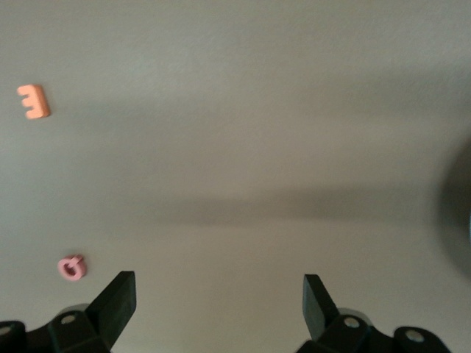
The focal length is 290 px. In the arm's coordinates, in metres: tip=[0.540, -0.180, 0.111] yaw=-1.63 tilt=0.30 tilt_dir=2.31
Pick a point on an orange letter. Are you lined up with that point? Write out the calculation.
Orange letter: at (34, 99)
Spot straight below the gripper: (252, 208)
Error right in the picture ≈ -0.217 m
Error up in the picture ≈ 0.105 m
Picture right, in the arm's axes = (cos(yaw), sin(yaw)) = (cos(-1.63), sin(-1.63)) = (-0.059, -0.998)
Picture up, in the arm's axes = (-sin(yaw), cos(yaw)) = (0.998, -0.059)
Move = error right · picture right + error up · picture up = -0.217 · (-0.059, -0.998) + 0.105 · (0.998, -0.059) = (0.118, 0.210) m
Goal = tip + move = (0.540, -0.180) + (0.118, 0.210) = (0.658, 0.030) m
Distance to move = √(0.118² + 0.210²) = 0.241 m
Lined up (within 0.02 m)? 0.241 ≥ 0.02, so no
